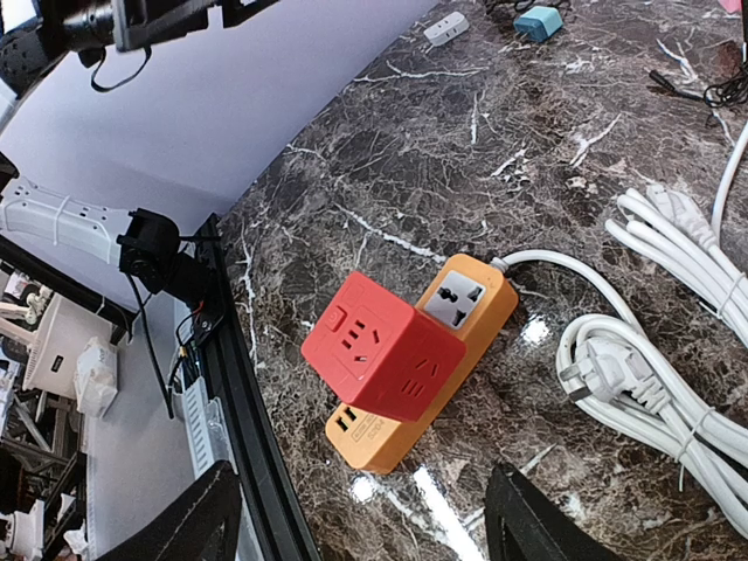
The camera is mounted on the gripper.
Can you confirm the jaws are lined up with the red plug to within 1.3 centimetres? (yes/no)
no

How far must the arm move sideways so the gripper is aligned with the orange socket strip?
right 0.5 centimetres

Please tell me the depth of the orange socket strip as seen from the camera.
24.0 centimetres

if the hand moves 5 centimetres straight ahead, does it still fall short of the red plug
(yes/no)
yes

